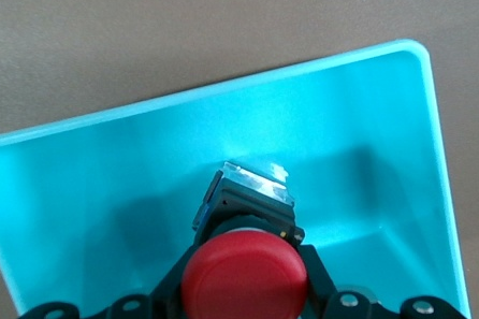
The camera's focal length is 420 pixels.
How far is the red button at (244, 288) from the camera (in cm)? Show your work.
Real size ≈ 3.8 cm
Endpoints: (182, 288), (306, 288)
Size in the image = 306 − 182 = 124 px
Depth = focal length × real size ÷ size in the image = 420 × 3.8 ÷ 124 = 12.9 cm
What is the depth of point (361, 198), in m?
0.211
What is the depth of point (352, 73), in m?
0.197
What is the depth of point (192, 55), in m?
0.191
